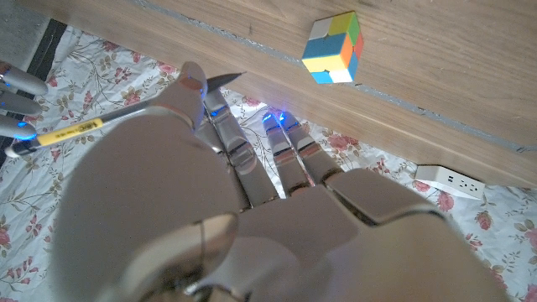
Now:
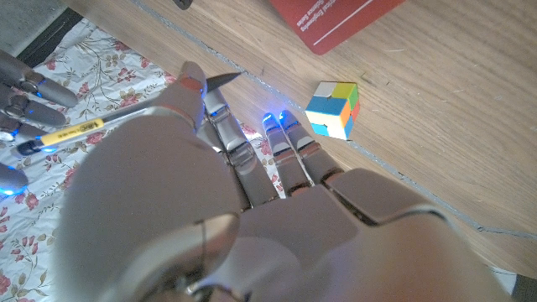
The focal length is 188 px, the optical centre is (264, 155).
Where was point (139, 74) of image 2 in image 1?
[134, 70]
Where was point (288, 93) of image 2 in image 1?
[282, 48]
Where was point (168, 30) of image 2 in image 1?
[146, 12]
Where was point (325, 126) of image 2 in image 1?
[326, 71]
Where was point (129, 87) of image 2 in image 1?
[128, 86]
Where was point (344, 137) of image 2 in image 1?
[350, 80]
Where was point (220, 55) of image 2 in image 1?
[203, 24]
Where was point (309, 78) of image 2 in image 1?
[301, 21]
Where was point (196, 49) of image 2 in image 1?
[179, 26]
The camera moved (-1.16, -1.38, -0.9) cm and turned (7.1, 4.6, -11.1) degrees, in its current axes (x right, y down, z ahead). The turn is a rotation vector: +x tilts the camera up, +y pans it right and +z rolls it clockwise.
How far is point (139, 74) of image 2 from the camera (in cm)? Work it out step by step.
Match in image 1: (134, 70)
Lens distortion: small, but non-square pixels can throw off triangulation
Depth by eye ≈ 59.2 cm
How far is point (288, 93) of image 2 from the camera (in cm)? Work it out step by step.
Match in image 1: (282, 48)
Lens distortion: small, but non-square pixels can throw off triangulation
Depth by eye ≈ 33.0 cm
